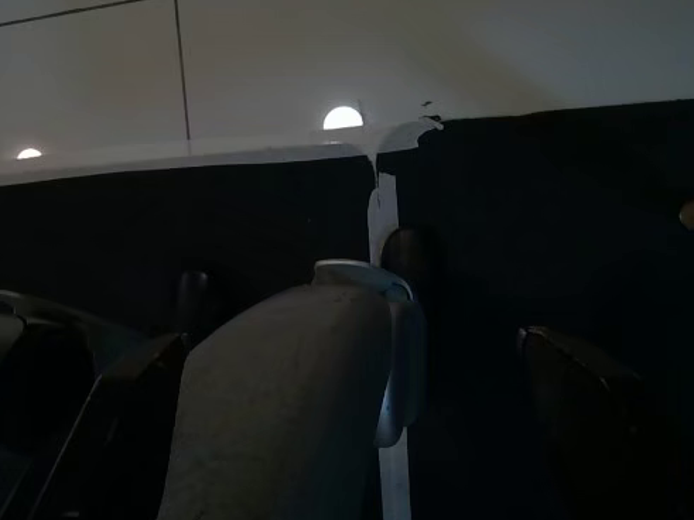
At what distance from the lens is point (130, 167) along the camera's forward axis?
26.95 inches

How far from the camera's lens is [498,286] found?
628 millimetres

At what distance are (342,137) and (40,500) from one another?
0.597 meters

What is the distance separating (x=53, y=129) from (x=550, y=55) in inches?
23.34

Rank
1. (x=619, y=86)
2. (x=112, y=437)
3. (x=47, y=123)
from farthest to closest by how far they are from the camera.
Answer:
1. (x=47, y=123)
2. (x=619, y=86)
3. (x=112, y=437)

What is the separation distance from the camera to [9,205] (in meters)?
0.722

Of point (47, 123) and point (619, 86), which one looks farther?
point (47, 123)

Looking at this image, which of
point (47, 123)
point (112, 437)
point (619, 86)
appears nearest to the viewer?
point (112, 437)

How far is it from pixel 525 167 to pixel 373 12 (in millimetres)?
234

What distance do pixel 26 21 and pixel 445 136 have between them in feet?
1.784

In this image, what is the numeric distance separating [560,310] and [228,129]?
41.9 cm

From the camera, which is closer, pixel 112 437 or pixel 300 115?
pixel 112 437

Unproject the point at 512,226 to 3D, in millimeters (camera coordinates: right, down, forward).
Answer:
(174, -36, 619)

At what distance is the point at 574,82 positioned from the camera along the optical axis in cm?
59.8

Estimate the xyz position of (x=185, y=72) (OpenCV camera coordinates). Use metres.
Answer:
(-0.191, -0.222, 0.661)

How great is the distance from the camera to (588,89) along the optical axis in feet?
1.960

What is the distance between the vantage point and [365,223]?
644 mm

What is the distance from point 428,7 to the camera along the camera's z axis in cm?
61.1

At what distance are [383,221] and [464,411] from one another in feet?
0.753

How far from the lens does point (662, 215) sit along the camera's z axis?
1.959 feet

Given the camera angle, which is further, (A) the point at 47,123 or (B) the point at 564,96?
(A) the point at 47,123

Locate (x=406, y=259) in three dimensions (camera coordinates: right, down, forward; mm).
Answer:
(64, -1, 637)

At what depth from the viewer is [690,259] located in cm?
59.7
